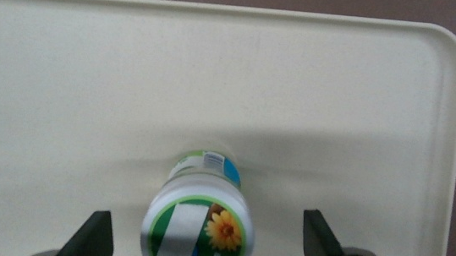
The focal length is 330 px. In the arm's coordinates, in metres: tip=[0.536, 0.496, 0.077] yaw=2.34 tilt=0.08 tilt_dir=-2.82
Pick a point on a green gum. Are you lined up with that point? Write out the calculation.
Green gum: at (198, 243)
Going straight down, the gripper lands at: (209, 212)
Error right in the picture: about -0.005 m
Error up in the picture: about -0.012 m
Picture right, in the arm's axes = (cos(yaw), sin(yaw)) = (cos(2.34), sin(2.34)) = (-0.696, 0.718)
Picture up, in the arm's axes = (-sin(yaw), cos(yaw)) = (-0.718, -0.696)
Move = error right * picture right + error up * picture up = -0.005 * (-0.696, 0.718) + (-0.012) * (-0.718, -0.696) = (0.012, 0.005) m
Target = tip + move = (0.536, 0.496) + (0.012, 0.005) = (0.548, 0.501) m
Length of the move = sqrt(0.012^2 + 0.005^2) = 0.013 m
Lined up (within 0.02 m)? 0.013 < 0.02, so yes
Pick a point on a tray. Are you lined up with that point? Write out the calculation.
Tray: at (57, 68)
Going straight down, the gripper lands at: (209, 212)
Error right in the picture: about -0.106 m
Error up in the picture: about 0.073 m
Picture right, in the arm's axes = (cos(yaw), sin(yaw)) = (cos(2.34), sin(2.34)) = (-0.696, 0.718)
Picture up, in the arm's axes = (-sin(yaw), cos(yaw)) = (-0.718, -0.696)
Move = error right * picture right + error up * picture up = -0.106 * (-0.696, 0.718) + 0.073 * (-0.718, -0.696) = (0.021, -0.127) m
Target = tip + move = (0.536, 0.496) + (0.021, -0.127) = (0.557, 0.369) m
Length of the move = sqrt(0.021^2 + (-0.127)^2) = 0.129 m
Lined up (within 0.02 m)? 0.129 >= 0.02, so no
